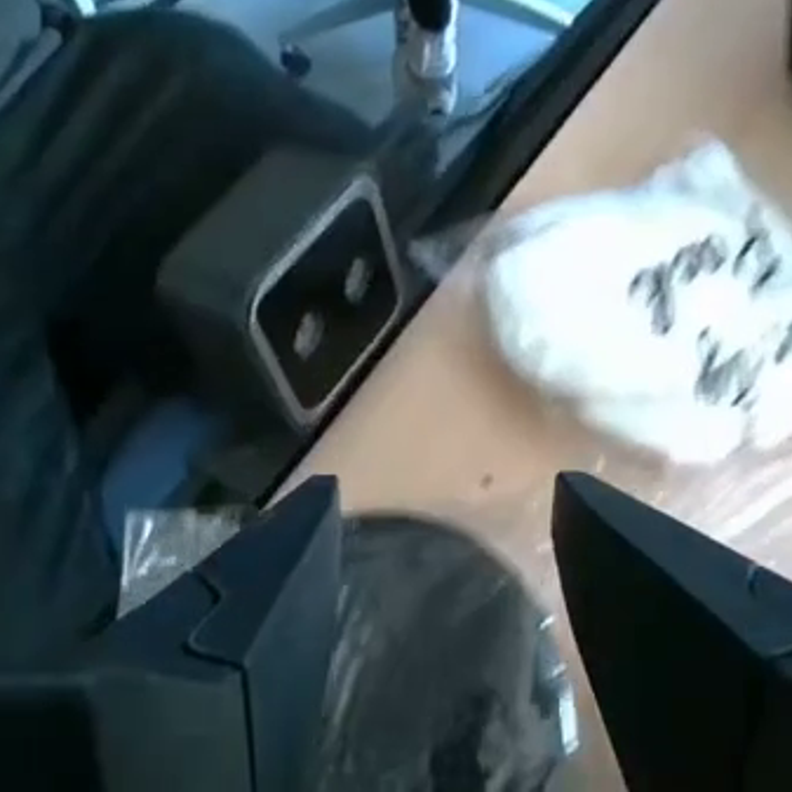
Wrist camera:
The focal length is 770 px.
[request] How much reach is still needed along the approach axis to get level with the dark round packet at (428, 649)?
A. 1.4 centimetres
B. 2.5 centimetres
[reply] B. 2.5 centimetres
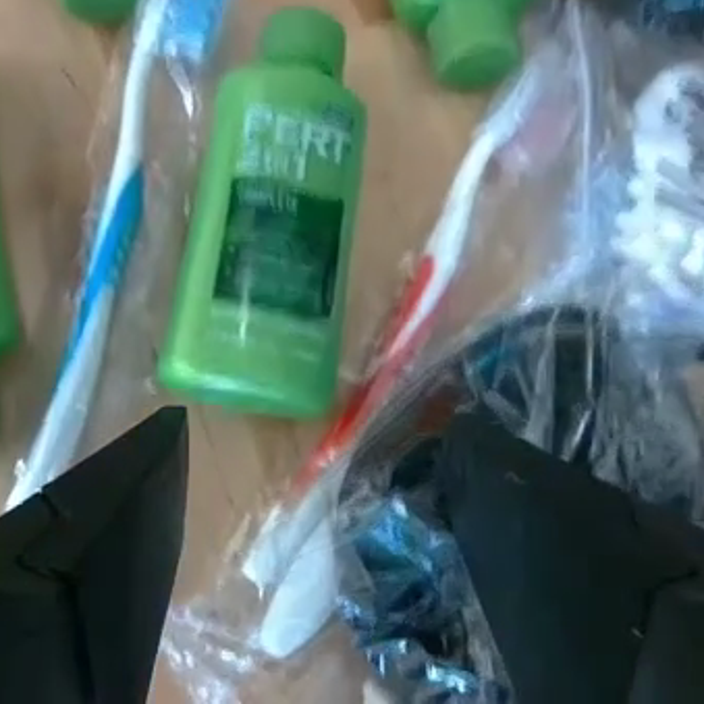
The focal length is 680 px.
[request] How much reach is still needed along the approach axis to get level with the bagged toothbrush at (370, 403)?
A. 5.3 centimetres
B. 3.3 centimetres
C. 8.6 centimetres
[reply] A. 5.3 centimetres
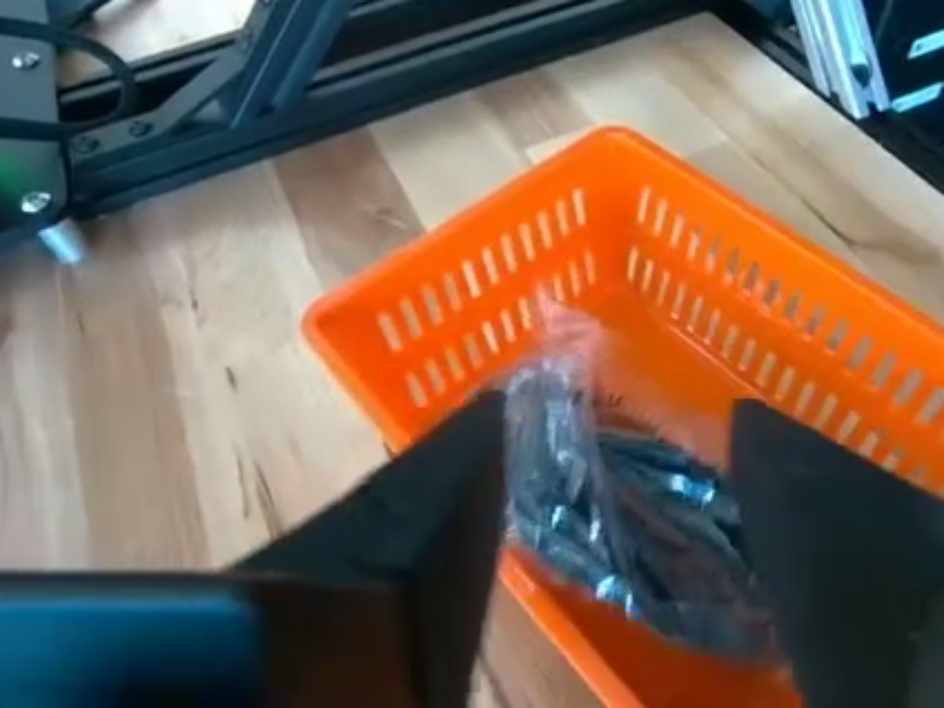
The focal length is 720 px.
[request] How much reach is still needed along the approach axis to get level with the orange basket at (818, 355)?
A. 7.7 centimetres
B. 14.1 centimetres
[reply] A. 7.7 centimetres
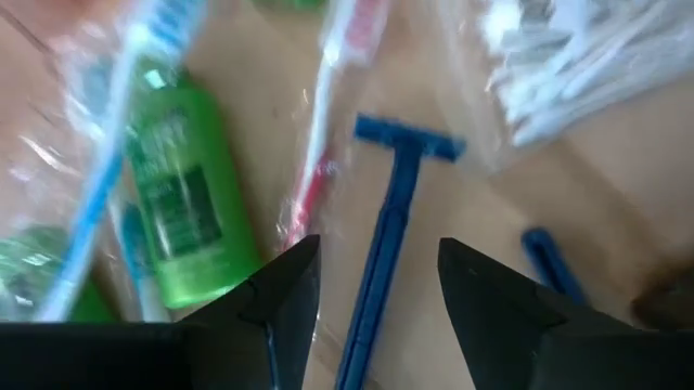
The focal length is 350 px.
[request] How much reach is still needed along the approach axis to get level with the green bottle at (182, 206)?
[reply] 2.0 centimetres
